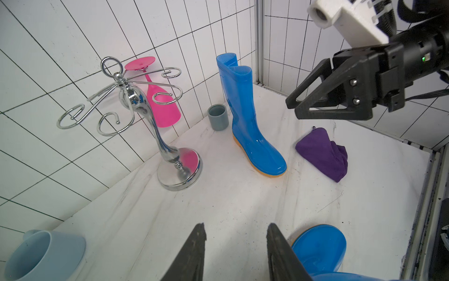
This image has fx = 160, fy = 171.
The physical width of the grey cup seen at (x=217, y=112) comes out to seven centimetres.
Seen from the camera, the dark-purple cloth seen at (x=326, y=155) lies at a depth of forty-five centimetres.
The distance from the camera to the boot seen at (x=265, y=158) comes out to forty-six centimetres.
